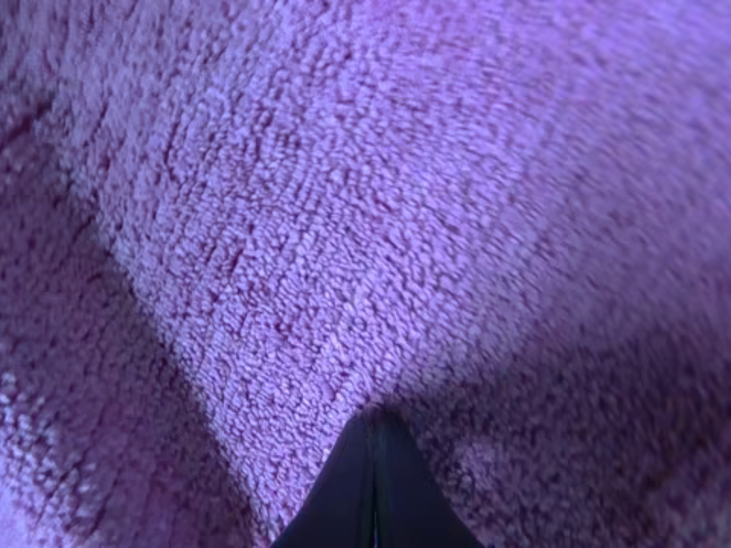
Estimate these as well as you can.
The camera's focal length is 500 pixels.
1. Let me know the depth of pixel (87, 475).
Approximately 9.8 cm.
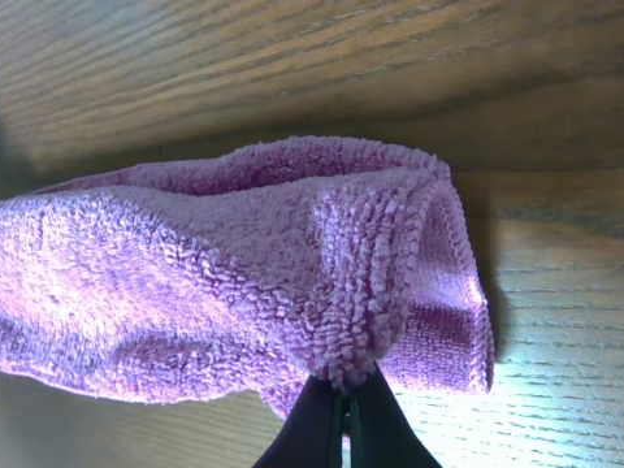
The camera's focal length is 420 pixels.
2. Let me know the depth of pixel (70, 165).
Approximately 24.9 cm.
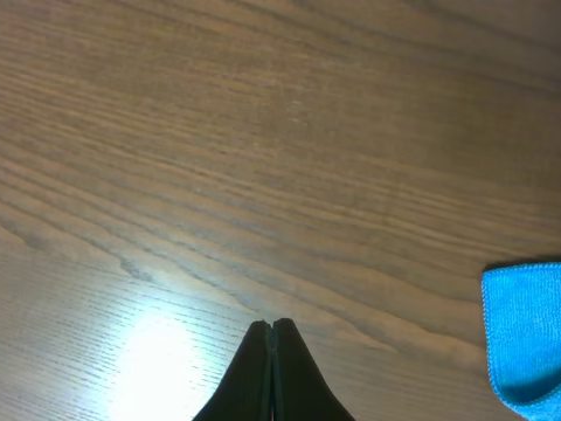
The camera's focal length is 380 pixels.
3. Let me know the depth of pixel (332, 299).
Approximately 26.9 cm.
